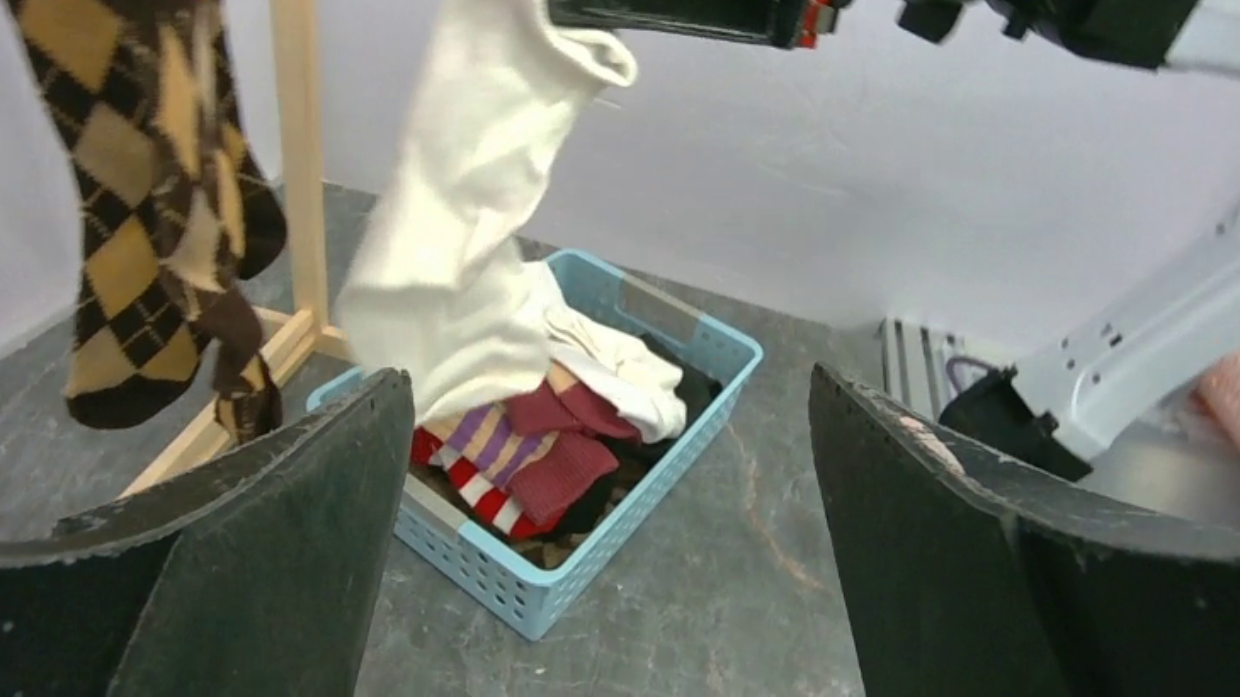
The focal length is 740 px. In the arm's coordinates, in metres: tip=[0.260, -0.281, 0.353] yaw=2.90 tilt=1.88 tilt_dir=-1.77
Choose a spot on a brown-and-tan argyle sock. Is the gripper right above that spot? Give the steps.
Brown-and-tan argyle sock: at (184, 225)
Where the gripper would land: below the picture
Error right in the picture ≈ -0.155 m
Error up in the picture ≈ 0.133 m
Picture right, in the arm's axes = (cos(yaw), sin(yaw)) = (cos(2.90), sin(2.90)) = (-0.971, 0.239)
Picture up, in the arm's axes = (-sin(yaw), cos(yaw)) = (-0.239, -0.971)
Move = error right × picture right + error up × picture up = -0.155 × (-0.971, 0.239) + 0.133 × (-0.239, -0.971) = (0.119, -0.166) m
Goal = tip + move = (0.260, -0.281) + (0.119, -0.166) = (0.379, -0.447) m
Length of the move = √(0.119² + (-0.166)²) = 0.204 m
Lined up (within 0.02 m)? 0.204 ≥ 0.02, so no
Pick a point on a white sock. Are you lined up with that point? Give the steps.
White sock: at (439, 315)
Where the gripper would land: below the picture
Error right in the picture ≈ -0.054 m
Error up in the picture ≈ 0.108 m
Picture right, in the arm's axes = (cos(yaw), sin(yaw)) = (cos(2.90), sin(2.90)) = (-0.971, 0.239)
Picture up, in the arm's axes = (-sin(yaw), cos(yaw)) = (-0.239, -0.971)
Move = error right × picture right + error up × picture up = -0.054 × (-0.971, 0.239) + 0.108 × (-0.239, -0.971) = (0.027, -0.118) m
Goal = tip + move = (0.260, -0.281) + (0.027, -0.118) = (0.287, -0.399) m
Length of the move = √(0.027² + (-0.118)²) = 0.121 m
Lined up (within 0.02 m)? 0.121 ≥ 0.02, so no
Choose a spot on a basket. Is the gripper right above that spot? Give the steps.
Basket: at (529, 594)
Where the gripper would land: below the picture
Error right in the picture ≈ -0.009 m
Error up in the picture ≈ 0.147 m
Picture right, in the arm's axes = (cos(yaw), sin(yaw)) = (cos(2.90), sin(2.90)) = (-0.971, 0.239)
Picture up, in the arm's axes = (-sin(yaw), cos(yaw)) = (-0.239, -0.971)
Move = error right × picture right + error up × picture up = -0.009 × (-0.971, 0.239) + 0.147 × (-0.239, -0.971) = (-0.026, -0.145) m
Goal = tip + move = (0.260, -0.281) + (-0.026, -0.145) = (0.234, -0.426) m
Length of the move = √((-0.026)² + (-0.145)²) = 0.147 m
Lined up (within 0.02 m)? 0.147 ≥ 0.02, so no
